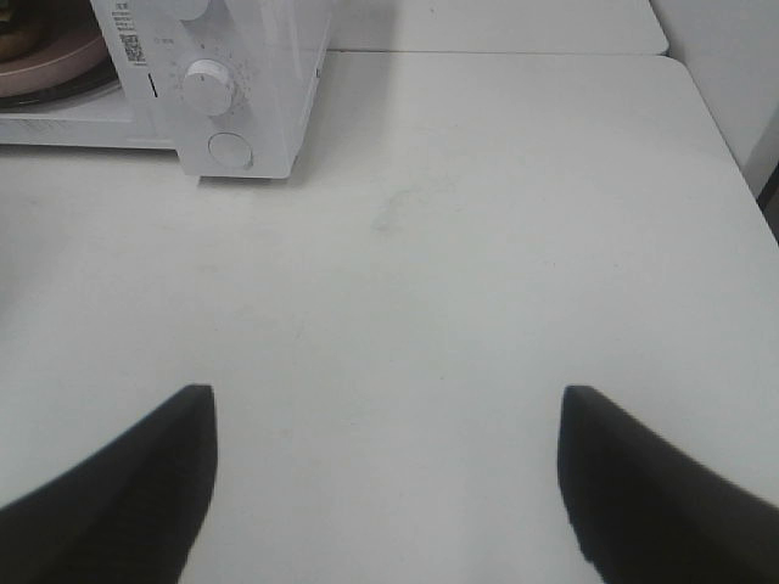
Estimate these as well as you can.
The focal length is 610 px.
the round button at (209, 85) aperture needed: 4 cm.
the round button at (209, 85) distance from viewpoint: 44 cm.
